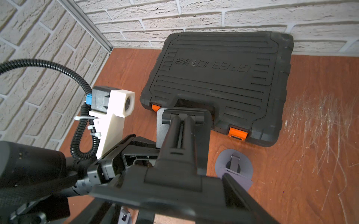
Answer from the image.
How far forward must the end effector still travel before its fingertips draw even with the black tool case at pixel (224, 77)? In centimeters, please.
26.6 centimeters.

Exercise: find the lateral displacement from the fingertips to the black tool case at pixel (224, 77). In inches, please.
5.1 inches right, roughly.

